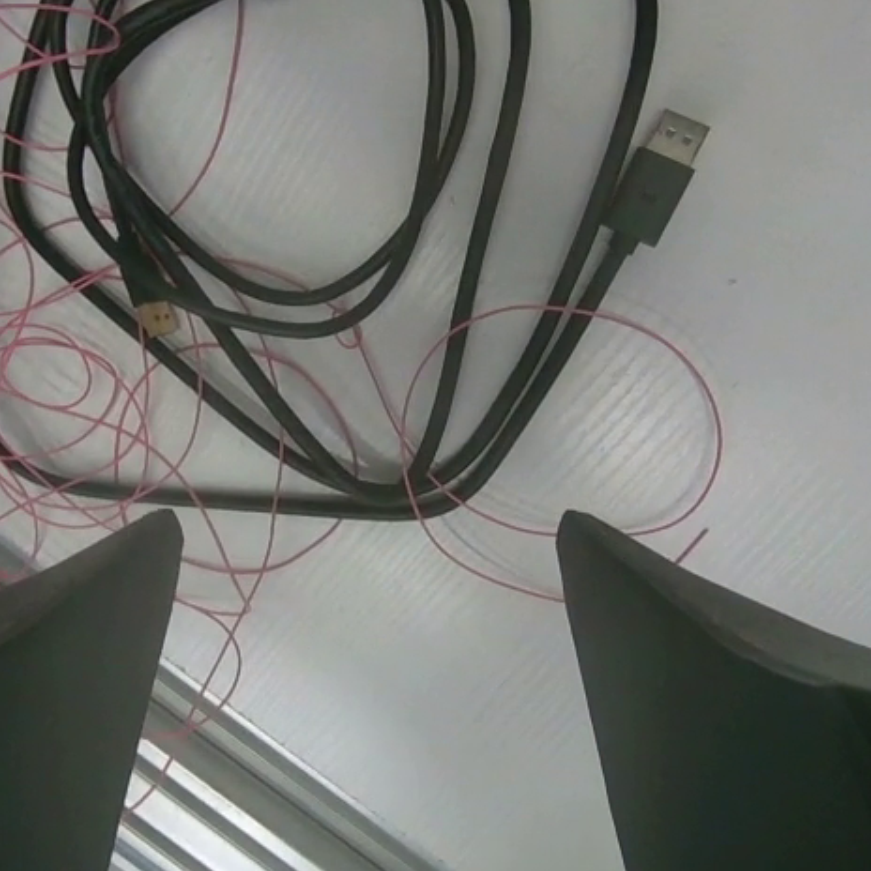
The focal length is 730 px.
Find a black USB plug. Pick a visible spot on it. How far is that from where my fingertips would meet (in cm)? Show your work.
Where the fingertips would meet: at (363, 535), depth ≈ 14.9 cm
Black USB plug: at (657, 175), depth ≈ 23.5 cm
Forward = object depth − fingertip depth = 23.5 − 14.9 = 8.6 cm
Right of the fingertips ≈ 9.4 cm
Down from the fingertips ≈ -10.6 cm
Distance = √(forward² + right² + down²) = √(8.6² + 9.4² + (-10.6)²) = 16.6 cm
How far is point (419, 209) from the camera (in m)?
0.251
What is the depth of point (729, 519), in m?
0.266
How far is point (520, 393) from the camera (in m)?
0.265
